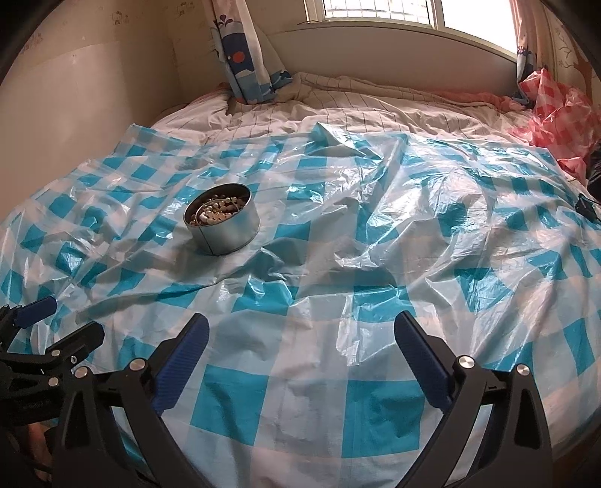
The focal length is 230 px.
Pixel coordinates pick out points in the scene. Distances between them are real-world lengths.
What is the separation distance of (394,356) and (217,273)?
0.205 metres

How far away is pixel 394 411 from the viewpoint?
11.8 cm

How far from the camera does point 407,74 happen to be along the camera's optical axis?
759 mm

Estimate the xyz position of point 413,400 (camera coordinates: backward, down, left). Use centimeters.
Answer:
(-11.9, 10.0, -7.5)

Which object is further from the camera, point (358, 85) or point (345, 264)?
point (358, 85)

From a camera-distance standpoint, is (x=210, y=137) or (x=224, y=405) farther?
(x=210, y=137)

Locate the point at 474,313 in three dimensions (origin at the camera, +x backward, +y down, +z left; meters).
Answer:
(-0.153, 0.053, -0.148)

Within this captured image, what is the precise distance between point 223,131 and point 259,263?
2.111 ft

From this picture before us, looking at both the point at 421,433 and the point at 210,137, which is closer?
the point at 421,433

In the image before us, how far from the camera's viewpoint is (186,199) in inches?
14.74

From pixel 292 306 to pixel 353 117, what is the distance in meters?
0.606

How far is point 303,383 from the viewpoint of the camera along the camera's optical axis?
0.138 m

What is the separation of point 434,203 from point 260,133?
0.551 meters

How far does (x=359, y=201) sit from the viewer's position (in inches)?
10.83

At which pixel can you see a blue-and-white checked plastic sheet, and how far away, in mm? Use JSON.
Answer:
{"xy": [376, 263], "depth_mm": 227}

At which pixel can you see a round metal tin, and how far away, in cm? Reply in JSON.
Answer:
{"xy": [222, 222], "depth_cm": 25.8}

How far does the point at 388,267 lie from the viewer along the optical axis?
22.4cm

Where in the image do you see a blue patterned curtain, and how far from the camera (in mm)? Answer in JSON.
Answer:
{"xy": [244, 56], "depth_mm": 687}

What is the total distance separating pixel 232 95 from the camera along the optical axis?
0.814 metres

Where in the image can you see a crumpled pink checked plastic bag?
[556,116]

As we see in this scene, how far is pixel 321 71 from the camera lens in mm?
837
